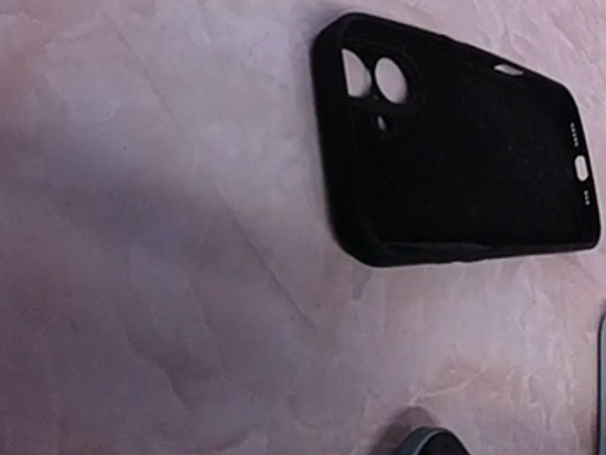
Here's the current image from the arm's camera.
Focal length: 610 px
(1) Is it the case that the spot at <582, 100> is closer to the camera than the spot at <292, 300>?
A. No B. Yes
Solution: A.
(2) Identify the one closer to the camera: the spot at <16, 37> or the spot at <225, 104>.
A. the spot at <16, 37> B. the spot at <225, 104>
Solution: A.
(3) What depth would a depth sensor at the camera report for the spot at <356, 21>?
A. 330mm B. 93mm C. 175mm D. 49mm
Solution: C.
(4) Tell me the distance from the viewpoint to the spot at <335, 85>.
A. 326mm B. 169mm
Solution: B.
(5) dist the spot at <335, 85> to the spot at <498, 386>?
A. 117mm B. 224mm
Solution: A.
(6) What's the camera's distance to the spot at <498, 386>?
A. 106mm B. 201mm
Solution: B.
